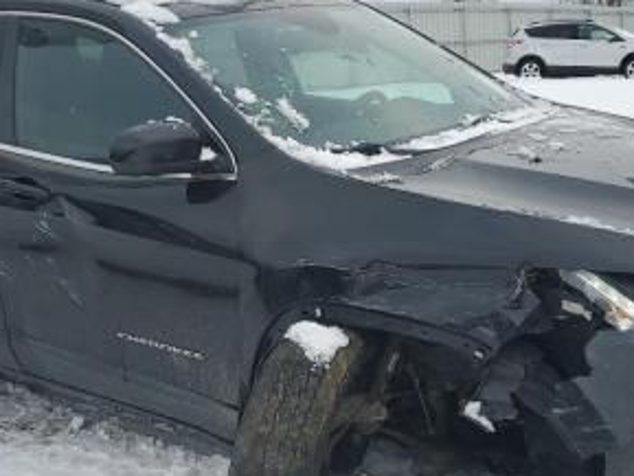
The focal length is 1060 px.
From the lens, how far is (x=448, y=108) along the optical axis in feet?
12.2

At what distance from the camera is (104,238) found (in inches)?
130

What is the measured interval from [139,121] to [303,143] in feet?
1.91

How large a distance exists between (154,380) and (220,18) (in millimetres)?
1233

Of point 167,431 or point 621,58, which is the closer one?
point 167,431

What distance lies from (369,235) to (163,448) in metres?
1.44

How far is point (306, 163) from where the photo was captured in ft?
9.87

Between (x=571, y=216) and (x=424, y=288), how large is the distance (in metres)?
0.42

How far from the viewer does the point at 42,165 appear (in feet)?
11.5

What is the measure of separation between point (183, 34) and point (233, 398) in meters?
1.18

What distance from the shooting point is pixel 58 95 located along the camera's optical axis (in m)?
3.59

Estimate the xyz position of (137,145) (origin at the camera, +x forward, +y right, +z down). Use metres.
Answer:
(3.00, -0.51, -0.26)

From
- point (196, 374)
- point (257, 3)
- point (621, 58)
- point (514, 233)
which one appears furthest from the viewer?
point (621, 58)

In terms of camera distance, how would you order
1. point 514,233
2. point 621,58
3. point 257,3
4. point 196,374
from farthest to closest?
1. point 621,58
2. point 257,3
3. point 196,374
4. point 514,233

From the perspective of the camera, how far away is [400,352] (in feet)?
9.83

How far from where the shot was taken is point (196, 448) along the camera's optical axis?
3.36 metres

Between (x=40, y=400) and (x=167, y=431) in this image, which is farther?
(x=40, y=400)

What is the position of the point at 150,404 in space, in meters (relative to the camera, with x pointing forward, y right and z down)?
(3.33, -0.53, 0.53)

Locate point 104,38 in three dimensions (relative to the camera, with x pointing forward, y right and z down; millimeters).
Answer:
(3489, -697, -652)

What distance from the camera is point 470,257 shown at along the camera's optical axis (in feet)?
8.76

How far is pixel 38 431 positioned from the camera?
159 inches

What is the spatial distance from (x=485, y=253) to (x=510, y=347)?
247 millimetres
